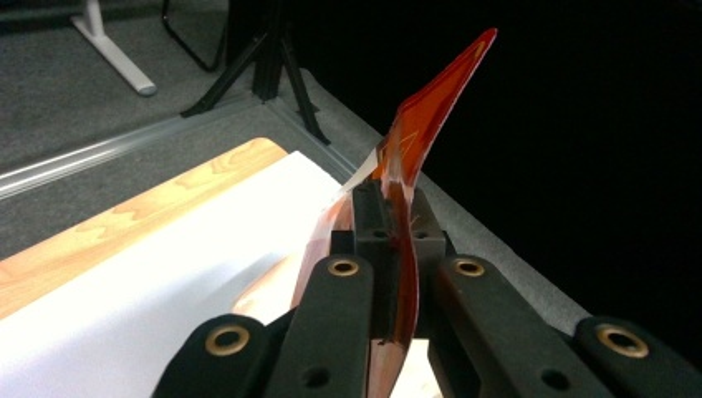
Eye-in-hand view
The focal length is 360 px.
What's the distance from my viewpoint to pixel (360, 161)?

60.8 inches

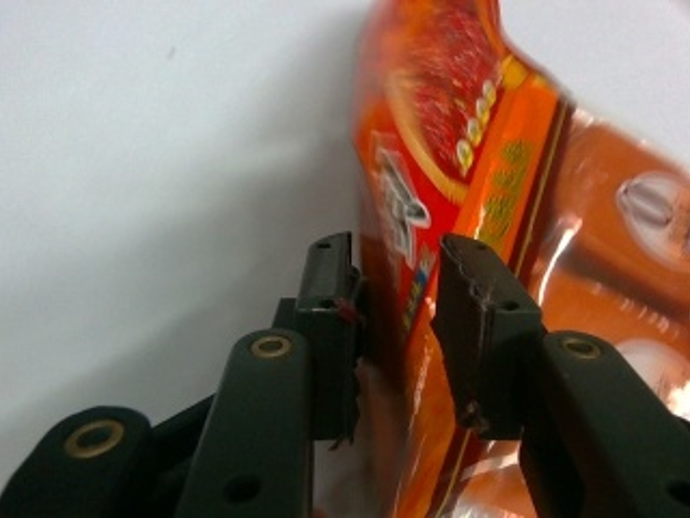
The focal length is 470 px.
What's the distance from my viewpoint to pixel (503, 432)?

3.2 inches

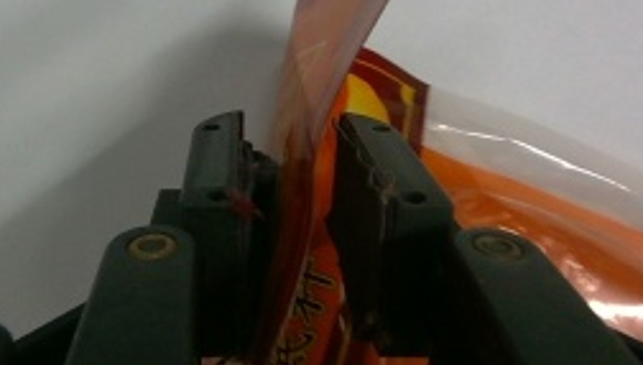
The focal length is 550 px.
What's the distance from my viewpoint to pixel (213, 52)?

5.0 inches

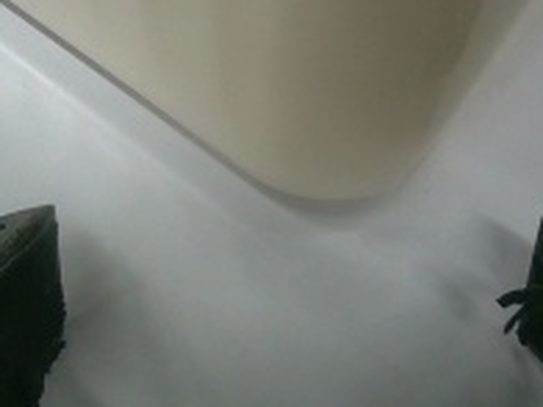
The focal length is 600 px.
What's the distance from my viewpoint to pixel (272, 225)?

4.7 inches

